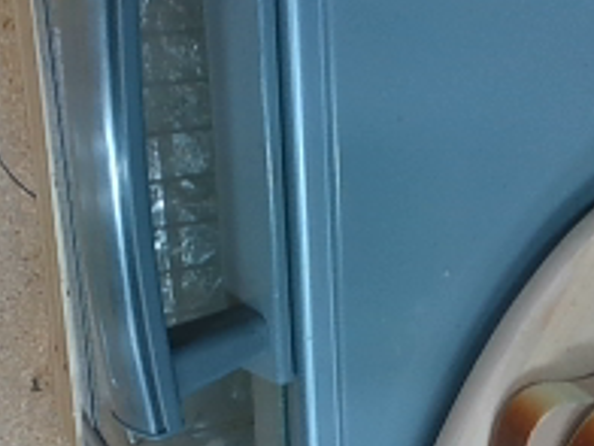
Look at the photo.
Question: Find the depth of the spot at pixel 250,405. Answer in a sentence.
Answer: Measured from the camera, the spot at pixel 250,405 is 11.1 inches away.

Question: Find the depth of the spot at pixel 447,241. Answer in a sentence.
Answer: Measured from the camera, the spot at pixel 447,241 is 10.3 inches away.

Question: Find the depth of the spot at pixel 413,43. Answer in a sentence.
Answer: Measured from the camera, the spot at pixel 413,43 is 9.6 inches away.

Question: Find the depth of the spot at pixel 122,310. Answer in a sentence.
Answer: Measured from the camera, the spot at pixel 122,310 is 8.7 inches away.

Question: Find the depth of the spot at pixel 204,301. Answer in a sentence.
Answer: Measured from the camera, the spot at pixel 204,301 is 10.7 inches away.

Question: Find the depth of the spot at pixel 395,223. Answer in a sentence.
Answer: Measured from the camera, the spot at pixel 395,223 is 10.0 inches away.

